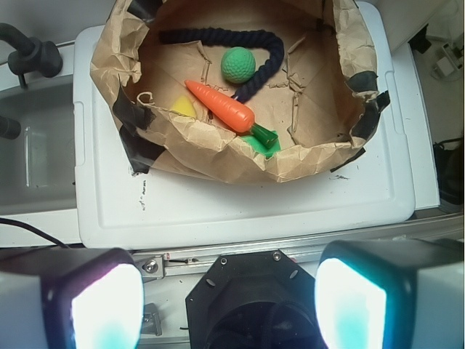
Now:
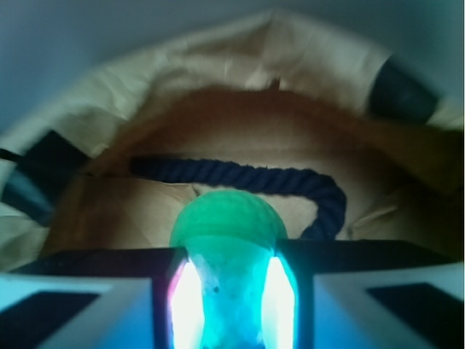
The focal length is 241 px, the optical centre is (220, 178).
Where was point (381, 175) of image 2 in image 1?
[299, 32]
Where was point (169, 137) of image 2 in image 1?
[183, 16]
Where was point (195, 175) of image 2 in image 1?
[200, 37]
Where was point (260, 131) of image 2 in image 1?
[235, 11]
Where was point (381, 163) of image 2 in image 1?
[298, 26]
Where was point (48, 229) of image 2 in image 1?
[147, 31]
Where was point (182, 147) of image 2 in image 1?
[191, 23]
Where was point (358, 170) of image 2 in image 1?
[287, 31]
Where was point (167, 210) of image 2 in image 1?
[184, 61]
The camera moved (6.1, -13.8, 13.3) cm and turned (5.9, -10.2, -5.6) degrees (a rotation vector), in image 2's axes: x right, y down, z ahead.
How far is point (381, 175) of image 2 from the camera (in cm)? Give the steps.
Same point in image 1: (299, 32)
Lens distortion: too large to triangulate
Depth ≈ 15.2 cm
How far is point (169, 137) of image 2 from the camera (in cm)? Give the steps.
Same point in image 1: (183, 16)
Lens distortion: too large to triangulate
Depth ≈ 17.0 cm
